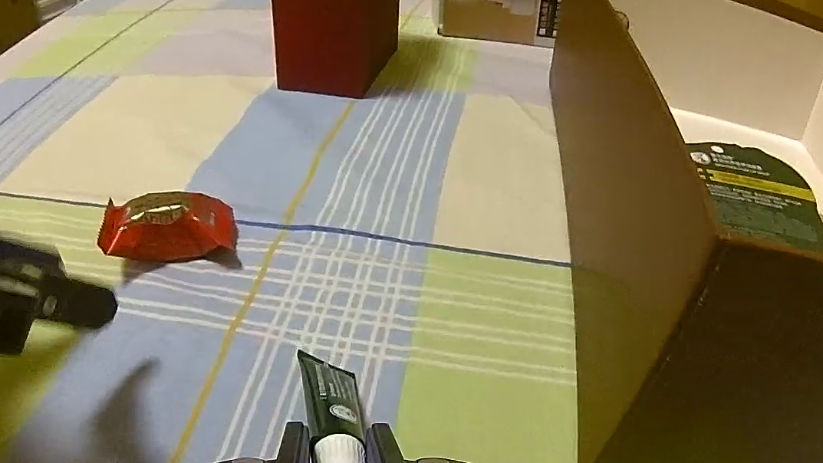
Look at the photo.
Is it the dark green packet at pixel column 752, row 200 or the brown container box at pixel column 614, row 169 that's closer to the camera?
brown container box

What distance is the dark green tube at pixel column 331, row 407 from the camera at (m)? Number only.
0.142

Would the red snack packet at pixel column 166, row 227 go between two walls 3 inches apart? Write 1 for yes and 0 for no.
1

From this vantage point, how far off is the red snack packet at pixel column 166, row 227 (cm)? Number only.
26.3

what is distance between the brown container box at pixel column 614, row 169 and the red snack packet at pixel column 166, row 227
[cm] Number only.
19.8

